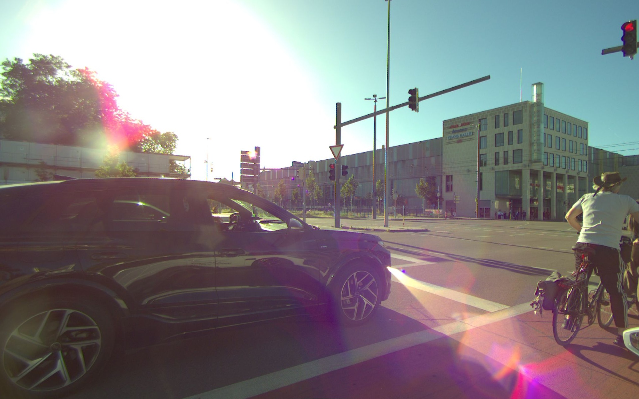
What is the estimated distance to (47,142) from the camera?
38.8 m

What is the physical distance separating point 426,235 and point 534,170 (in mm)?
66392

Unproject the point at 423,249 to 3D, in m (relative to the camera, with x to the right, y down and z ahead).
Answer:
(3.10, 1.41, 10.04)

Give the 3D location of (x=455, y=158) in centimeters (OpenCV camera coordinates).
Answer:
(2906, -899, 7112)

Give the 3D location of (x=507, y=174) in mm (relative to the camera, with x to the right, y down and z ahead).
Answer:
(35675, -5121, 63123)

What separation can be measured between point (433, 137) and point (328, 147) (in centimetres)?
6609

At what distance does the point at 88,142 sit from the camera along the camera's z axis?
158ft

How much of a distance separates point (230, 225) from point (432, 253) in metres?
6.79

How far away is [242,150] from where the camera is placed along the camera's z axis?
107ft

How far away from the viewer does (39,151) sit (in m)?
38.4

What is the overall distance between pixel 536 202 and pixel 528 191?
16.9ft

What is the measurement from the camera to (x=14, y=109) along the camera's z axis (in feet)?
159

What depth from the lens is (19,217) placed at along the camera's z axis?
8.30ft

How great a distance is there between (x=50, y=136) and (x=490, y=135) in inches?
2908

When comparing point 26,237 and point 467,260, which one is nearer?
point 26,237

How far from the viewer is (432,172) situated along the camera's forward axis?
76.1 metres

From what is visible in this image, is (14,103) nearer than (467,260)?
No

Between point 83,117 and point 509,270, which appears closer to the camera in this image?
point 509,270

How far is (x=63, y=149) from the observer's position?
39.7m

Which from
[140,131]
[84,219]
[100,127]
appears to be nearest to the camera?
[84,219]

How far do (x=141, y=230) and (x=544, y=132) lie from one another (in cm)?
7738

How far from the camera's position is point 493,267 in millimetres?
7452

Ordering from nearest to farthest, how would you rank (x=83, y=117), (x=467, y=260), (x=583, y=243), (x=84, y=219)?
(x=84, y=219), (x=583, y=243), (x=467, y=260), (x=83, y=117)
